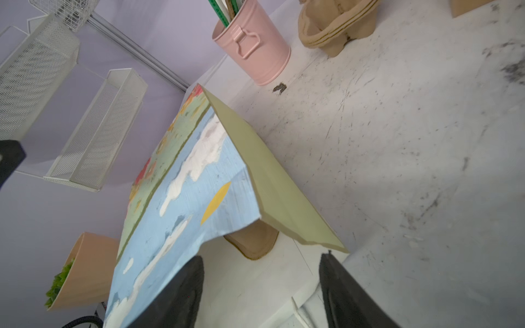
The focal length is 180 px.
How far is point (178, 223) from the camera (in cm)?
14.5
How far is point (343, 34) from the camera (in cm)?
23.7
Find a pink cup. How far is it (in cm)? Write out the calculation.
Location: (252, 41)
Opposite edges: (234, 60), (275, 27)
Apparent size = sqrt((275 - 234)^2 + (60 - 27)^2) = 53 px
Actual size: about 8.6 cm
Distance = focal length * actual size / apparent size = 180 * 8.6 / 53 = 29.2 cm
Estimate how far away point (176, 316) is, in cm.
6.8
